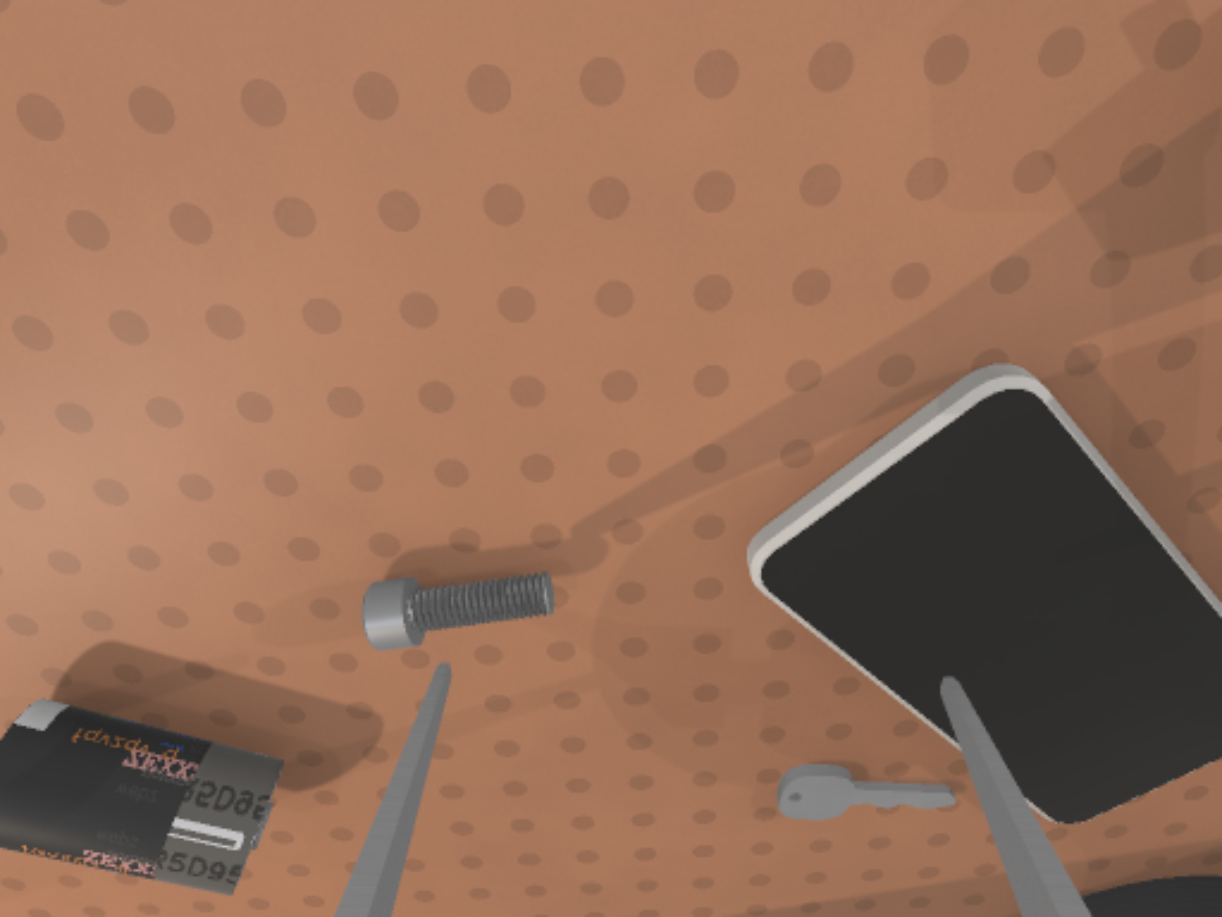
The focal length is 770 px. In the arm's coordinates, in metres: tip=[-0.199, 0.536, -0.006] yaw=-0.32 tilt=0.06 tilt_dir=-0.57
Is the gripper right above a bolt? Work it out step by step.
Bolt: at (418, 610)
Going straight down, the gripper lands at: (680, 583)
Error right in the image ≈ -0.059 m
Error up in the image ≈ 0.003 m
Image right, in the arm's axes = (cos(yaw), sin(yaw)) = (cos(-0.32), sin(-0.32)) = (0.949, -0.315)
Image up, in the arm's axes = (-sin(yaw), cos(yaw)) = (0.315, 0.949)
Move = error right · image right + error up · image up = -0.059 · (0.949, -0.315) + 0.003 · (0.315, 0.949) = (-0.055, 0.021) m
New position = tip + move = (-0.199, 0.536) + (-0.055, 0.021) = (-0.254, 0.557) m
Length of the move = √((-0.055)² + 0.021²) = 0.059 m
Lined up (within 0.02 m)? 0.059 ≥ 0.02, so no
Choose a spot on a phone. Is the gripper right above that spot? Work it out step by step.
Phone: at (1010, 595)
Going straight down, the gripper lands at: (680, 583)
Error right in the image ≈ 0.074 m
Error up in the image ≈ 0.001 m
Image right, in the arm's axes = (cos(yaw), sin(yaw)) = (cos(-0.32), sin(-0.32)) = (0.949, -0.315)
Image up, in the arm's axes = (-sin(yaw), cos(yaw)) = (0.315, 0.949)
Move = error right · image right + error up · image up = 0.074 · (0.949, -0.315) + 0.001 · (0.315, 0.949) = (0.071, -0.022) m
New position = tip + move = (-0.199, 0.536) + (0.071, -0.022) = (-0.128, 0.514) m
Length of the move = √(0.071² + (-0.022)²) = 0.074 m
Lined up (within 0.02 m)? 0.074 ≥ 0.02, so no
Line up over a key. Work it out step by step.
Key: at (838, 791)
Going straight down, the gripper lands at: (680, 583)
Error right in the image ≈ 0.049 m
Error up in the image ≈ -0.077 m
Image right, in the arm's axes = (cos(yaw), sin(yaw)) = (cos(-0.32), sin(-0.32)) = (0.949, -0.315)
Image up, in the arm's axes = (-sin(yaw), cos(yaw)) = (0.315, 0.949)
Move = error right · image right + error up · image up = 0.049 · (0.949, -0.315) + (-0.077) · (0.315, 0.949) = (0.022, -0.089) m
New position = tip + move = (-0.199, 0.536) + (0.022, -0.089) = (-0.177, 0.447) m
Length of the move = √(0.022² + (-0.089)²) = 0.092 m
Lined up before moving (within 0.02 m)? 0.092 ≥ 0.02, so no
